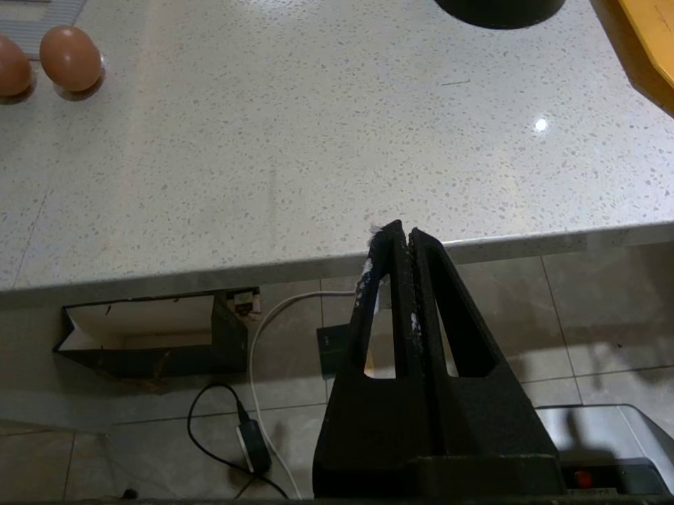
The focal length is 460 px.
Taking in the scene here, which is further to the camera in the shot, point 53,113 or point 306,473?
point 306,473

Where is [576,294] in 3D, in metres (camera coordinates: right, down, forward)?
(0.623, 0.108, 1.159)

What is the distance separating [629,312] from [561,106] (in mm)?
985

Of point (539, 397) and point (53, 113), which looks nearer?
point (53, 113)

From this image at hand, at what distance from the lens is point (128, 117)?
0.389 m

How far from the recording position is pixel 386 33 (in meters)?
0.416

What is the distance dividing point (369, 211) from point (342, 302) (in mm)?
877

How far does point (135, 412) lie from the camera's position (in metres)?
1.117

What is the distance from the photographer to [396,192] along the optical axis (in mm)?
339

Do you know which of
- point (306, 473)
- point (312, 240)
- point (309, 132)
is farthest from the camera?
point (306, 473)

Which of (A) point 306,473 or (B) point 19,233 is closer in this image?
(B) point 19,233

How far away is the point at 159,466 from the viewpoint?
105.9 centimetres

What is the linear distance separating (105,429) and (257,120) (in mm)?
1016

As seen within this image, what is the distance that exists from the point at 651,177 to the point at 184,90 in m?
0.381

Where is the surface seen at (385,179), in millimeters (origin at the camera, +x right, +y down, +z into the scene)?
(37, -56, 345)

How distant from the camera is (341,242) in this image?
1.062 feet

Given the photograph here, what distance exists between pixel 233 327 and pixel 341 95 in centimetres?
81.0

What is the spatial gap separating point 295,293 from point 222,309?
0.739 ft

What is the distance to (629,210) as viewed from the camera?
12.61 inches

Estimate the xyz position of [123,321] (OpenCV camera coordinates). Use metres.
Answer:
(-0.465, 0.150, 1.022)

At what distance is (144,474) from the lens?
1054 millimetres

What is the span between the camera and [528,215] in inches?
12.73

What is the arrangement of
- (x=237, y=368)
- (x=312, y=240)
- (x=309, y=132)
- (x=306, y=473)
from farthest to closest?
(x=237, y=368), (x=306, y=473), (x=309, y=132), (x=312, y=240)
